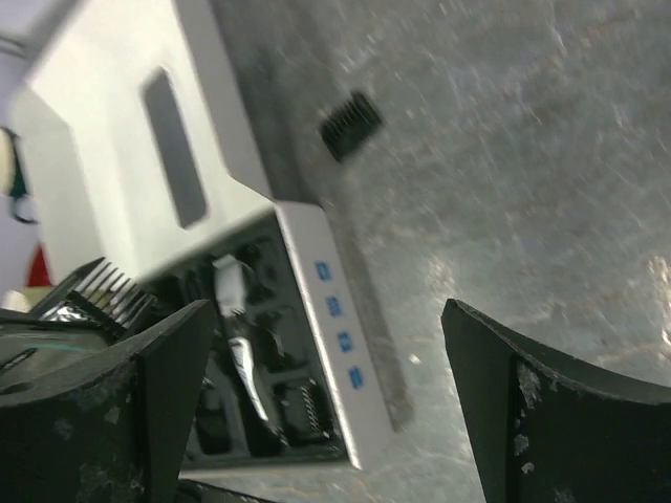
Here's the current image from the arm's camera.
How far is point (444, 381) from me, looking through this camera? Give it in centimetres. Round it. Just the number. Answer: 31
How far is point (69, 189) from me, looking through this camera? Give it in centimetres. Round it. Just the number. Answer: 46
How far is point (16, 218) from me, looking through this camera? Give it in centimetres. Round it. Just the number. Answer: 53
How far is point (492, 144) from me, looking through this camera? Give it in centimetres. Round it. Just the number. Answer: 29
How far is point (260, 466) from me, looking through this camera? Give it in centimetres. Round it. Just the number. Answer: 35
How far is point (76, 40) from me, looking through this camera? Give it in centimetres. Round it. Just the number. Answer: 41
